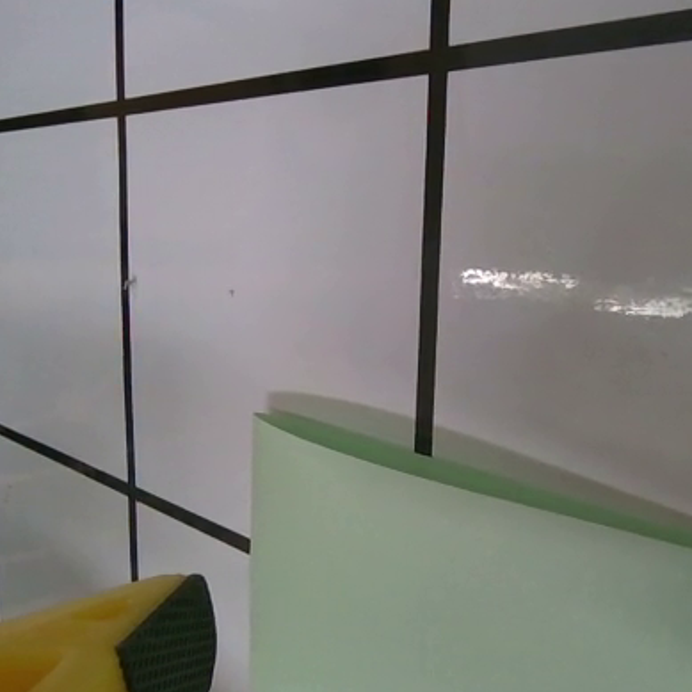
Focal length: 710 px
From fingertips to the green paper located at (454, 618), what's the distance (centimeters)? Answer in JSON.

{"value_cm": 3}

